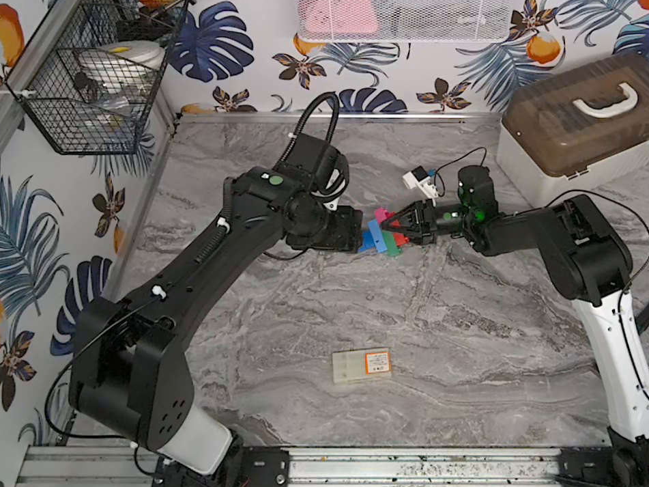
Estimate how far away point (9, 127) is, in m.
0.70
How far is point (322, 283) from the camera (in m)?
0.97
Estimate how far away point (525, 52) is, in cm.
113.5
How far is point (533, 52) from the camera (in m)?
1.14
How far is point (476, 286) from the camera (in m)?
0.97
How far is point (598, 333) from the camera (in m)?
0.66
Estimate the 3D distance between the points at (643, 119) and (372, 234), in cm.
56.1
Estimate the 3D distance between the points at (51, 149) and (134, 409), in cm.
52.4
